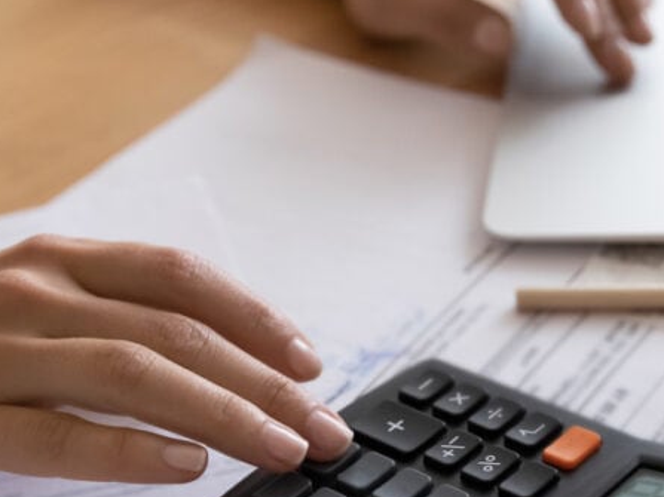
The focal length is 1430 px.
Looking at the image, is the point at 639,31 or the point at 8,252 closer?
the point at 8,252

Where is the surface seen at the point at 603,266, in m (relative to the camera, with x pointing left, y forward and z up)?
(-0.13, 0.65, -0.01)

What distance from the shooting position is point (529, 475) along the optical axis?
0.50 m

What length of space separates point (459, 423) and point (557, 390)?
0.06m

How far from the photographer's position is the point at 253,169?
0.77 meters

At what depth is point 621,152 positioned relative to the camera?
71cm

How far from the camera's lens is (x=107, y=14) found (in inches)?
37.2

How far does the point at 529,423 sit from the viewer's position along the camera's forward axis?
1.72 ft

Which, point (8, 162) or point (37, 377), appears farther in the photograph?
point (8, 162)

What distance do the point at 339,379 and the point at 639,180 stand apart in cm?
19

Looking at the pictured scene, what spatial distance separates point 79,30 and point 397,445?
1.61 ft

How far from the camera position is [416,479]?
1.65 ft

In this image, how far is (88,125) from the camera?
32.5 inches

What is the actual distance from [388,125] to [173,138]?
12 centimetres

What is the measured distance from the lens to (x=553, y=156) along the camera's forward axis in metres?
0.72

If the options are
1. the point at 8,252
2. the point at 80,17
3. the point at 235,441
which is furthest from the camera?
the point at 80,17

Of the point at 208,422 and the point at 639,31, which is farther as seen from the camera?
the point at 639,31

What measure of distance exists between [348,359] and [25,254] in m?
0.14

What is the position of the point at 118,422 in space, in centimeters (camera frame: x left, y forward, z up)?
(9, 59, -7)

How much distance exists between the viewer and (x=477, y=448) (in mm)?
516

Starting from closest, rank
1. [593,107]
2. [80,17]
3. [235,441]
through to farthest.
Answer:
1. [235,441]
2. [593,107]
3. [80,17]

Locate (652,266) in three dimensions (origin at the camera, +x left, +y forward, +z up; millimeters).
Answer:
(-147, 647, -8)

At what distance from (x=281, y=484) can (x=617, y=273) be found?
8.3 inches
